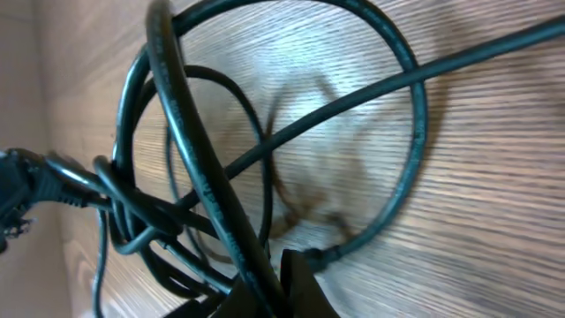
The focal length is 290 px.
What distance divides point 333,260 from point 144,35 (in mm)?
258

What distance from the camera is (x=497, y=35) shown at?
0.10m

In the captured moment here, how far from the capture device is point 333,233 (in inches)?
5.91

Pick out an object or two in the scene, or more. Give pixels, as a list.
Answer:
- thick black cable (203, 177)

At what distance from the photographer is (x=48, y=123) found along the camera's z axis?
59.6cm

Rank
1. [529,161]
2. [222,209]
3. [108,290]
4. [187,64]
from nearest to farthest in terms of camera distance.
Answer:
[222,209], [529,161], [187,64], [108,290]

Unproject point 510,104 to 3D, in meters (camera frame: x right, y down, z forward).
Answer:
(0.079, -0.018, 0.096)

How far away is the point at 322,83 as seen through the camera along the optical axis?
0.14 meters

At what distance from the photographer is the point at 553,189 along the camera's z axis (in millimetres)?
92

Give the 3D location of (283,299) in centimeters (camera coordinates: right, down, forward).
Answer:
(0.1, 3.3, 6.6)

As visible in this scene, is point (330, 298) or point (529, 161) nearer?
point (529, 161)

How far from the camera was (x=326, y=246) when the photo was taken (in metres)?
0.15

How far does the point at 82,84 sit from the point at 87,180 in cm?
38.9

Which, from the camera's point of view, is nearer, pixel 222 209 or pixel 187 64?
pixel 222 209

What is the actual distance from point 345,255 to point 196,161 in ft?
0.37

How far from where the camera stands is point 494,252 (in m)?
0.10

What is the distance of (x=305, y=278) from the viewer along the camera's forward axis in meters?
0.07

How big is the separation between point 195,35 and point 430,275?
21.1 cm
